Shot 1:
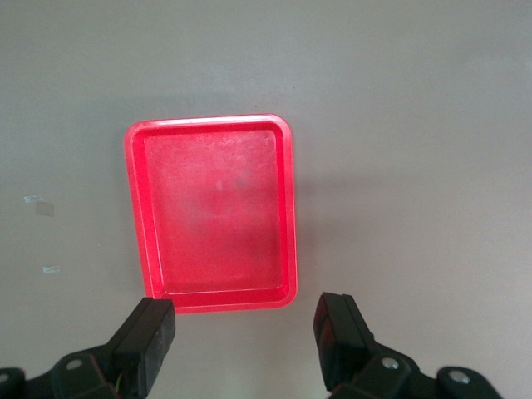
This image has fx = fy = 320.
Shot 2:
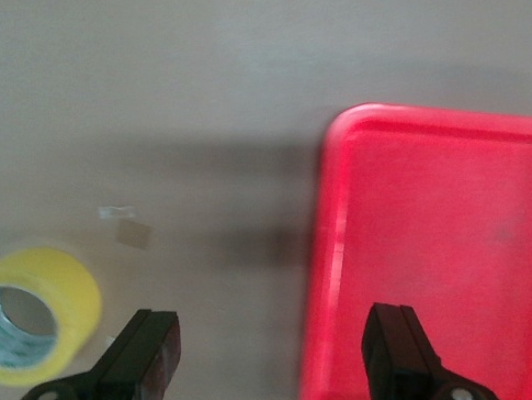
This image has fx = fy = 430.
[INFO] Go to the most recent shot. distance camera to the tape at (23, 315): 42.4 centimetres
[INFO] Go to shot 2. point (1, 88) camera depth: 37.2 centimetres
